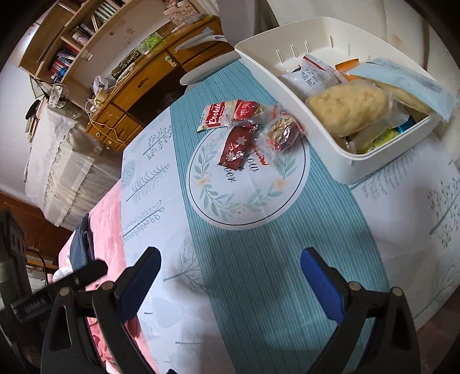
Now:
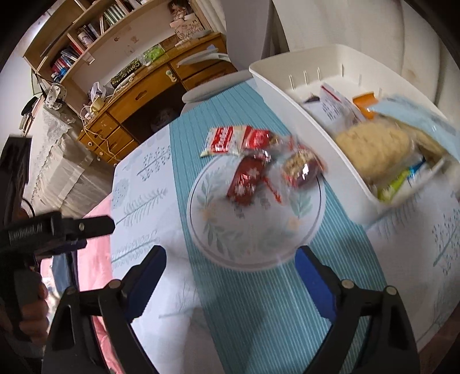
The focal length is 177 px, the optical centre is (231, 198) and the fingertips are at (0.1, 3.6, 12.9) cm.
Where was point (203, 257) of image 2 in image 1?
[201, 220]
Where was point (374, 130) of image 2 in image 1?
[348, 90]
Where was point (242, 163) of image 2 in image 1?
[232, 133]
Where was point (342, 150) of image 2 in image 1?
[312, 111]
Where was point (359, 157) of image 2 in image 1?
[328, 116]
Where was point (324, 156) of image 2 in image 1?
[301, 120]
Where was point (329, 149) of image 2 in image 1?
[300, 111]
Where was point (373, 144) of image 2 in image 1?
[344, 103]
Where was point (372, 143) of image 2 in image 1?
[343, 102]
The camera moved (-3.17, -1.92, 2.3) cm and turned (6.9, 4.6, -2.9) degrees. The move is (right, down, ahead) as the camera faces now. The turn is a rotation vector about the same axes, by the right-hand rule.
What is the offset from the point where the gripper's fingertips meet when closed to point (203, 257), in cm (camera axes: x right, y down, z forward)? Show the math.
Match in image 1: (201, 220)
Lens distortion: small
Corrected for the turn = (201, 220) rotated by (-6.9, -4.6, 2.9) degrees = (184, 241)
Shift in x = 184 - 203 = -19 px
Pixels from centre = 184 - 231 = -47 px
Depth = (focal length * move right - pixels from centre * move ahead) / shift = (177 * (-3.17) - (-47) * 2.3) / (-19) = (-561.09 - (-108.1)) / (-19) = -452.99 / (-19) = 23.8 cm
Right of the camera ~ -3.9 cm
Down from the camera ~ 8.3 cm
Offset = (right, down, depth) - fingertips = (-3.9, 8.3, 23.8) - (0.1, 3.6, 12.9) = (-4.0, 4.7, 10.9) cm
Between the fingers? no
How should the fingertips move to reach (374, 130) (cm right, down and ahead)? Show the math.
Match in image 1: (348, 90)
Lens distortion: too large to triangulate
Depth ~ 12.7 cm
Right of the camera ~ 14.6 cm
Down from the camera ~ -7.0 cm
Offset = (right, down, depth) - fingertips = (14.6, -7.0, 12.7) - (0.1, 3.6, 12.9) = (14.5, -10.6, -0.2) cm
Between the fingers? no
